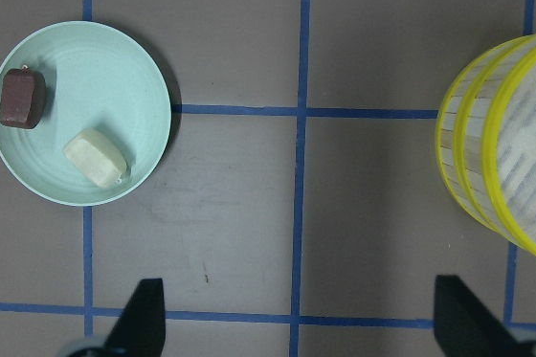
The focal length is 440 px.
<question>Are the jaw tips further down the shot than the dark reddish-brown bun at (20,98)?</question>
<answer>Yes.</answer>
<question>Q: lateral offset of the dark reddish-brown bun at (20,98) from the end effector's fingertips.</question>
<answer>Left: 26 centimetres.</answer>
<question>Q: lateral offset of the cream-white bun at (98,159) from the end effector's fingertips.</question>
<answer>Left: 18 centimetres.</answer>
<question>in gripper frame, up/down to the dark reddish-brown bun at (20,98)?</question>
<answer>Up: 6 centimetres.</answer>
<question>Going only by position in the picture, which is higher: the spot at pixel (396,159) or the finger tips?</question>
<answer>The spot at pixel (396,159).</answer>
